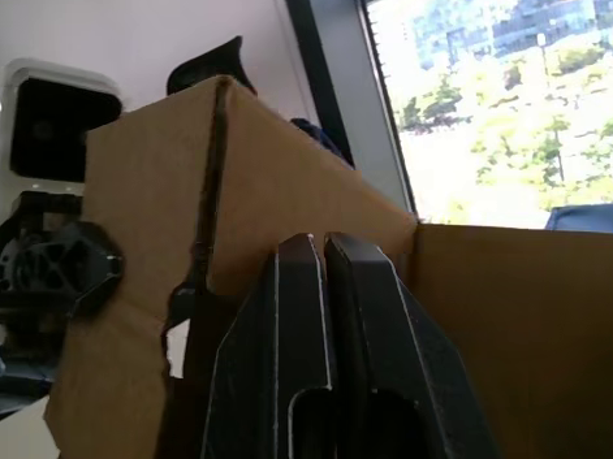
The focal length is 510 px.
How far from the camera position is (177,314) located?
0.316 feet

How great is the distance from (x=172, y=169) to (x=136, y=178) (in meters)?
0.02

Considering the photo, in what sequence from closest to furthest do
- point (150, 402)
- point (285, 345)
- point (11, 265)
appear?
point (285, 345)
point (150, 402)
point (11, 265)

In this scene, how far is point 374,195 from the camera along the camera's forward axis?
0.451 ft

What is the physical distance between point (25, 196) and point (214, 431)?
17.5cm

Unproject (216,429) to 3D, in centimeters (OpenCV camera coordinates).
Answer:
(-1.1, 2.4, 6.0)

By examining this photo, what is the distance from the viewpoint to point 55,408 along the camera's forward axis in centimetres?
14.1

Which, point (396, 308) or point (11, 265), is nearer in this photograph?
point (396, 308)

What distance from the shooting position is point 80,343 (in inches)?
5.27

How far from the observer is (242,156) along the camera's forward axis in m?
0.10

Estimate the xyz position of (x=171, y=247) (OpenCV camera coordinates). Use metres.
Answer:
(-0.026, 0.003, 0.097)

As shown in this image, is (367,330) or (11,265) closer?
(367,330)

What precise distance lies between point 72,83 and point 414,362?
194 millimetres

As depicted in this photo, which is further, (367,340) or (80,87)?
(80,87)

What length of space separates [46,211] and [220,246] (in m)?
0.14

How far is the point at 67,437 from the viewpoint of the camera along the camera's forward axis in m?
0.13

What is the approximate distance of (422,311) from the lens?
73 millimetres

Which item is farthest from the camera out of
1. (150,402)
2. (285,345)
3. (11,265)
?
(11,265)

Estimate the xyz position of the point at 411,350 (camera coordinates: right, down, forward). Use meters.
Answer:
(0.013, 0.015, 0.066)

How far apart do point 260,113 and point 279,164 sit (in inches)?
0.47

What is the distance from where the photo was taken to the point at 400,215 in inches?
5.42

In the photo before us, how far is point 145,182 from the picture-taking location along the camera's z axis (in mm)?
112

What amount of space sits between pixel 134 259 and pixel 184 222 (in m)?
0.03
